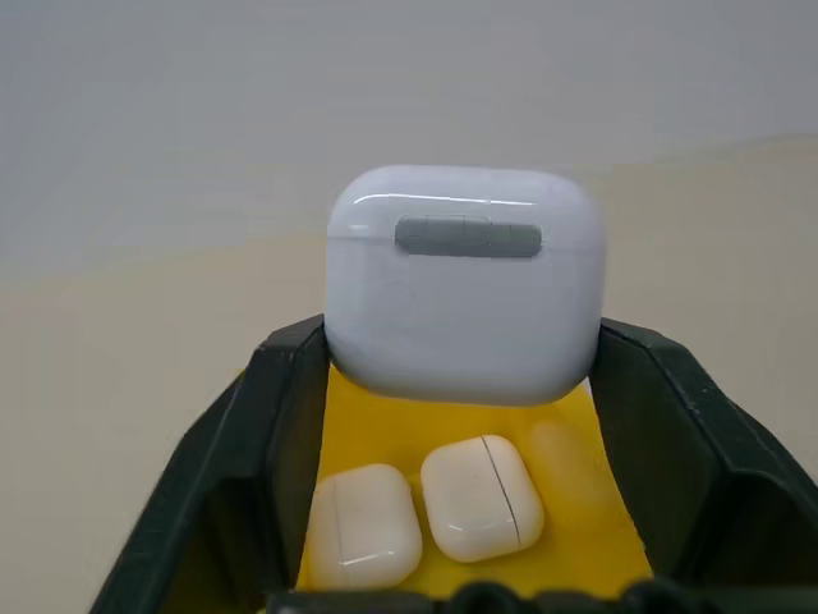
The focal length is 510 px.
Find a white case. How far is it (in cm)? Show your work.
Location: (467, 271)
Endpoints: (327, 276), (602, 293)
Size in pixels = sqrt((602 - 327)^2 + (293 - 276)^2) = 276 px
Actual size ≈ 4.7 cm
Distance = focal length * actual size / size in pixels = 510 * 4.7 / 276 = 8.7 cm
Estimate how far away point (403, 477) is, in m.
0.213
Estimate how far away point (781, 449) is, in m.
0.061
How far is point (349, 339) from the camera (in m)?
0.088
